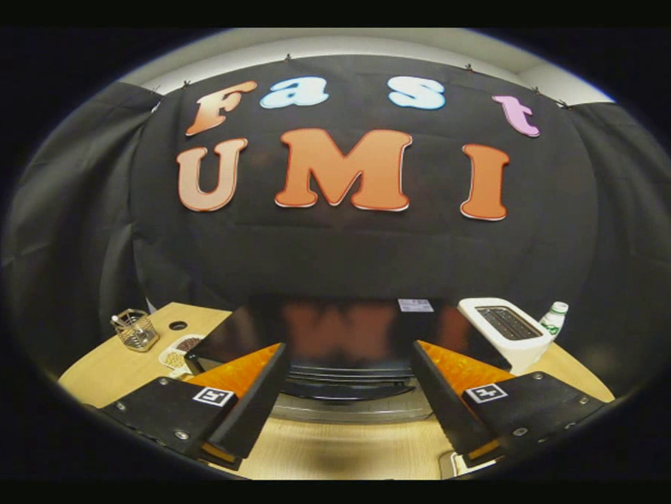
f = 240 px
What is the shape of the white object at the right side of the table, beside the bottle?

It is roughly rectangular with rounded corners.

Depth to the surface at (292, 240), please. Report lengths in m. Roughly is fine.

0.74 m

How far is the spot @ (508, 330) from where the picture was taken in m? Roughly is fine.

0.31 m

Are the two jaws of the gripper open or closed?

Open

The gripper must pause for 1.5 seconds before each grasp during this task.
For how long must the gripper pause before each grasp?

The gripper must pause for 1.5 seconds.

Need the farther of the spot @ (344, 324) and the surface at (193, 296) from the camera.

the surface at (193, 296)

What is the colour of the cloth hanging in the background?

Black

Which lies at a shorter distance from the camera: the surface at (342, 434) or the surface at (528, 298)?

the surface at (342, 434)

